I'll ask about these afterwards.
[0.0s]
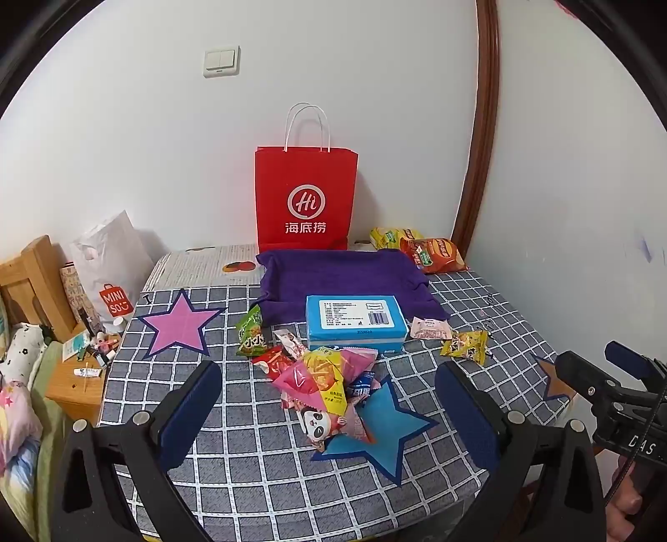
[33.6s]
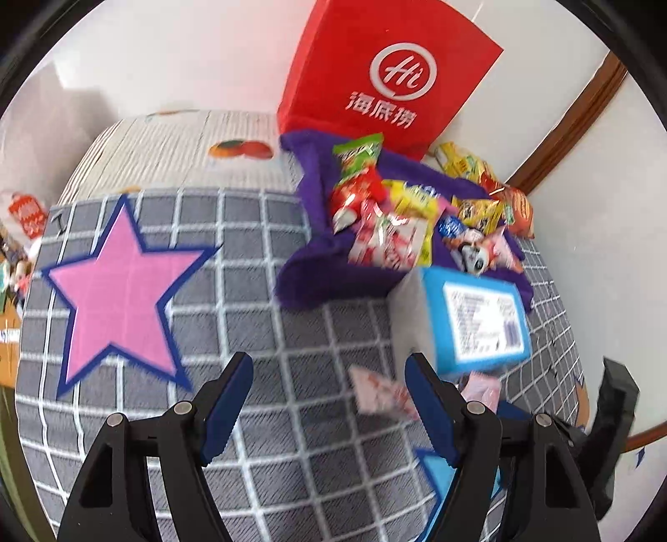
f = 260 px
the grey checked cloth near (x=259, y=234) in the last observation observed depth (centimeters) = 22
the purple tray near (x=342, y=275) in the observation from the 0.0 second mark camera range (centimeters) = 59
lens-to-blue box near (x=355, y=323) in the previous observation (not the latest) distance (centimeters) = 39
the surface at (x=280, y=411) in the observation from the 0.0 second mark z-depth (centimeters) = 31
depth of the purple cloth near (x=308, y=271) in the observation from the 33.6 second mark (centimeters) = 19
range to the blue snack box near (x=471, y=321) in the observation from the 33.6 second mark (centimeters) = 19
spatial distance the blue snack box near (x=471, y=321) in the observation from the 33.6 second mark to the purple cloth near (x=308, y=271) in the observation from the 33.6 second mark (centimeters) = 14
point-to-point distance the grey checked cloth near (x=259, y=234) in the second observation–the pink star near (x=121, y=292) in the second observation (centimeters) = 13
